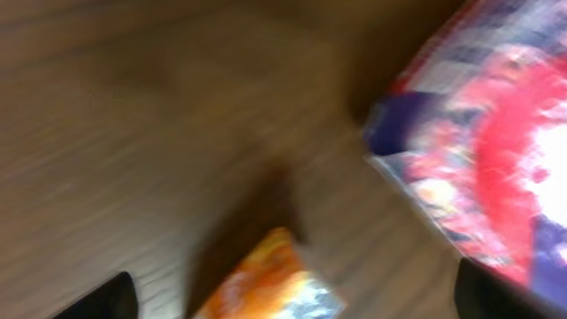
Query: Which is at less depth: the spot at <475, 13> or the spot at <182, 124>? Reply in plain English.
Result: Going with the spot at <475, 13>.
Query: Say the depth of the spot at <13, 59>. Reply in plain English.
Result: Roughly 6.1 inches.
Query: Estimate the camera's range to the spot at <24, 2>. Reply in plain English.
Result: About 6.0 inches.
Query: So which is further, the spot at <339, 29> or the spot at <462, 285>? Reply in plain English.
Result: That would be the spot at <339, 29>.
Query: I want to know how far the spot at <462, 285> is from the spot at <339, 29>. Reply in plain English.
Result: Roughly 5.0 inches in a straight line.
